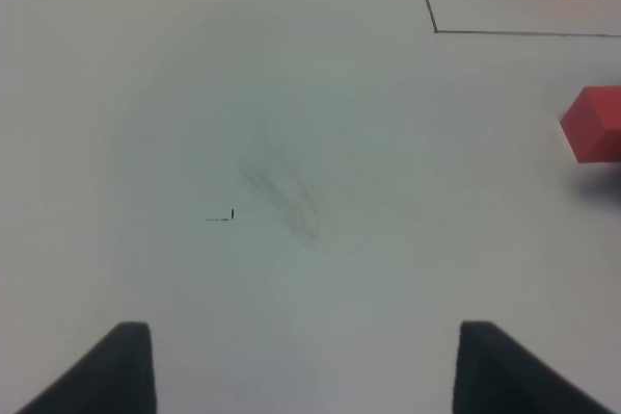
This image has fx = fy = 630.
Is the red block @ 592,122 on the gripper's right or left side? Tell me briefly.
Right for the red block @ 592,122.

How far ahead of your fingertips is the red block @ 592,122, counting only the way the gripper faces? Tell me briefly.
Around 34.1 centimeters forward.

